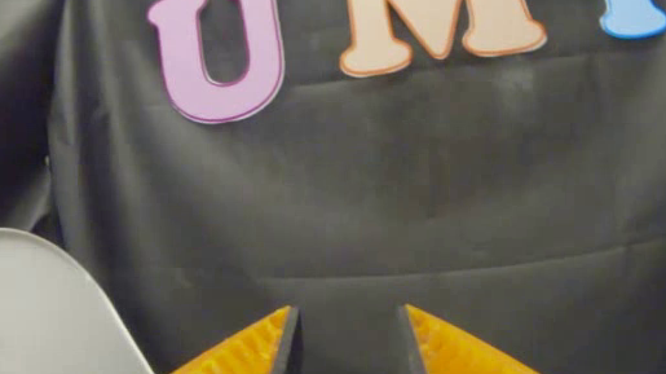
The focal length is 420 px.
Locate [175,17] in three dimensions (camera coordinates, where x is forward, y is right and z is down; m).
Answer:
(0.661, -0.295, -0.341)

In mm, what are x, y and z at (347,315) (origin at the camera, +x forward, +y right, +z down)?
(626, 19, 232)

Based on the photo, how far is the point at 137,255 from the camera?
0.69 m

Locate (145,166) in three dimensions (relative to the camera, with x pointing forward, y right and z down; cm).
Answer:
(68.7, -33.2, -3.1)

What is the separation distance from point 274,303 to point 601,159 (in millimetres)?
578

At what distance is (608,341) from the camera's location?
564mm

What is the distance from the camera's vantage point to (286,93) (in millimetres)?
634

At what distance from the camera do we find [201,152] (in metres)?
0.67

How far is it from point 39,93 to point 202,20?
0.39 m

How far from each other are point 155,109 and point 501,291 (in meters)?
0.67

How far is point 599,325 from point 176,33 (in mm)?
945

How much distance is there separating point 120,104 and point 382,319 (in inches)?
24.47

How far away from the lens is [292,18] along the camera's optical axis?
62.2cm

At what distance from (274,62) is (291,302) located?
0.44 m

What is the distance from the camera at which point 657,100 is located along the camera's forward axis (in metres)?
0.52

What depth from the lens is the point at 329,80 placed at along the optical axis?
62.0 centimetres

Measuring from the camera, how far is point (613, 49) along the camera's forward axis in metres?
0.53

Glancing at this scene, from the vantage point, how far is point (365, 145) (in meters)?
0.62
